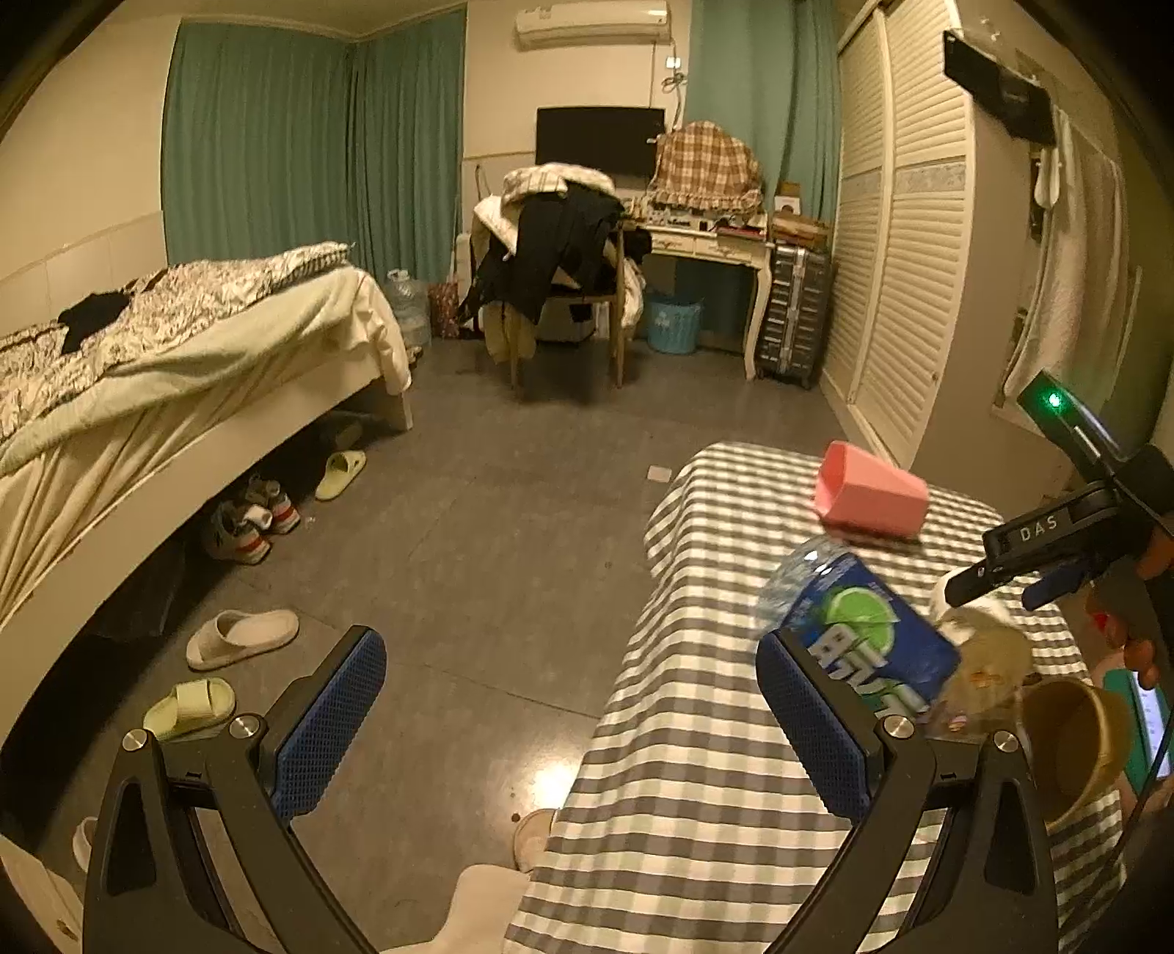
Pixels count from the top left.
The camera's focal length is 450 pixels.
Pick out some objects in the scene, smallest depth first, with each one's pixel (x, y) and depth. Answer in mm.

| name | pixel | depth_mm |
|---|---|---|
| bed | [689, 823] | 152 |
| plastic bottle | [812, 556] | 206 |
| pink plastic cup | [855, 489] | 290 |
| beige slipper | [232, 636] | 717 |
| sneaker | [228, 536] | 890 |
| sneaker | [268, 494] | 993 |
| beige slipper | [342, 467] | 1263 |
| wooden chair | [617, 339] | 1714 |
| black monitor | [611, 140] | 1848 |
| black suitcase | [791, 343] | 1868 |
| blue trash bin | [673, 326] | 2173 |
| plastic bottle | [407, 297] | 2185 |

